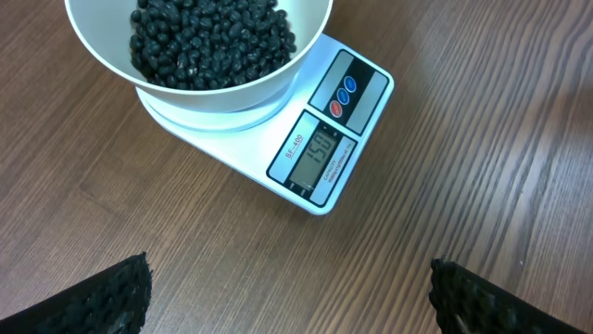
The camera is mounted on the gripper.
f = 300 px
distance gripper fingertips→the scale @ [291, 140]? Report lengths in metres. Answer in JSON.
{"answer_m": 0.169}
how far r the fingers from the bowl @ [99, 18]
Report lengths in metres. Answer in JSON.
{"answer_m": 0.210}
